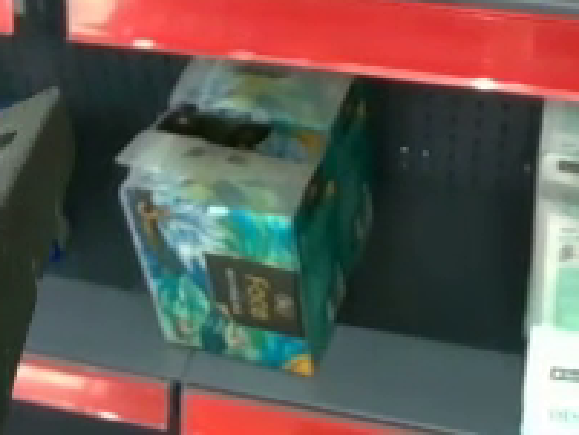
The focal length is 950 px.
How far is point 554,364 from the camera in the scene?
0.689 metres

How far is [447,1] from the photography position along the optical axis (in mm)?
445

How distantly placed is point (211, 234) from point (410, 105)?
272 millimetres

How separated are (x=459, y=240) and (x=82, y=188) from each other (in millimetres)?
357

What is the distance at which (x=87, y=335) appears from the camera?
785 millimetres

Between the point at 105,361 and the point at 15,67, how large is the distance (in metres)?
0.315

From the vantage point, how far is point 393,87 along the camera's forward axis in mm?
839

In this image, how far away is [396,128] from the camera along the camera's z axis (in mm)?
868

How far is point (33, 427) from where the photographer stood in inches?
43.12

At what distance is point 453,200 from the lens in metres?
0.879

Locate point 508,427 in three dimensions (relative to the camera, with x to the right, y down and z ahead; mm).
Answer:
(163, 155, 701)

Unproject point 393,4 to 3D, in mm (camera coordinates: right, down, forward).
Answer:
(50, -103, 451)

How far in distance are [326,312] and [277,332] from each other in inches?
1.89

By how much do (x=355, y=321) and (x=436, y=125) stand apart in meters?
0.198

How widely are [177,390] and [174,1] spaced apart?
357mm

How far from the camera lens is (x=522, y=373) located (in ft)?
2.433

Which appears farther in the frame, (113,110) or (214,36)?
(113,110)

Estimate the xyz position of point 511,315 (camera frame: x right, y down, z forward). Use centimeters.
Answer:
(18.5, 8.0, 78.1)

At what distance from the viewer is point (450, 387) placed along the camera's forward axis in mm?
733
